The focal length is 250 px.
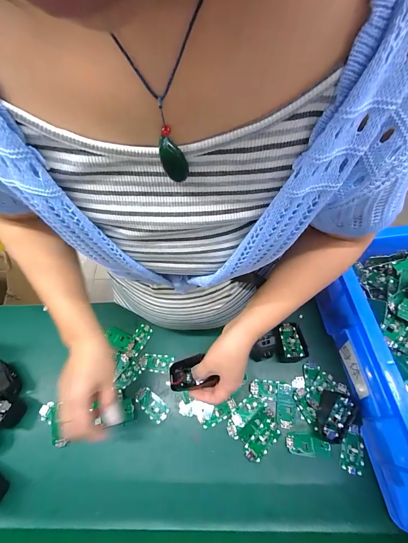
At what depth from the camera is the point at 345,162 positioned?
0.532ft

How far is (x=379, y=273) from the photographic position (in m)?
0.450

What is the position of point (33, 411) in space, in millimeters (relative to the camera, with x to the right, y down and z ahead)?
(-301, 247, 440)

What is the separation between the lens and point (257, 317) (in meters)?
0.307

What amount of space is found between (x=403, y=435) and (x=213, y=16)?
430 millimetres

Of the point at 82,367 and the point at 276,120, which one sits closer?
the point at 276,120

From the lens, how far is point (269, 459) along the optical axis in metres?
0.386

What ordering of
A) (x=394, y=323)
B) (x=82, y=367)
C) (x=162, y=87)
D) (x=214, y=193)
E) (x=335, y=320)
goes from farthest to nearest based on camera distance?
(x=335, y=320)
(x=394, y=323)
(x=82, y=367)
(x=214, y=193)
(x=162, y=87)

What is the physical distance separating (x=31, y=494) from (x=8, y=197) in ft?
1.481

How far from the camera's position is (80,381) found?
30.7 centimetres

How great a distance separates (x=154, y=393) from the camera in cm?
43.7

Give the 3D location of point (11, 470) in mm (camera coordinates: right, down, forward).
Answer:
(-310, 321, 401)

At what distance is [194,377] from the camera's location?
1.182 ft

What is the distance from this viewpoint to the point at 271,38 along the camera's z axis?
0.390 feet

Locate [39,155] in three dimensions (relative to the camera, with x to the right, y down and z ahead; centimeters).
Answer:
(-10.7, -7.6, 16.2)

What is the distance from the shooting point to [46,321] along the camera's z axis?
546 mm

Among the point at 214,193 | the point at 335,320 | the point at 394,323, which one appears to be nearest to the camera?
the point at 214,193

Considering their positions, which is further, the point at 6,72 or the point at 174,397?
the point at 174,397

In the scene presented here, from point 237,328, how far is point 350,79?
0.840 ft

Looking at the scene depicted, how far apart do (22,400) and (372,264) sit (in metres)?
0.682

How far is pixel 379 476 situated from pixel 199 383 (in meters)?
0.289

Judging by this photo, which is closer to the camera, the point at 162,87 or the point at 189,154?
the point at 162,87

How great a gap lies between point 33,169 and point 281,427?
1.519 feet
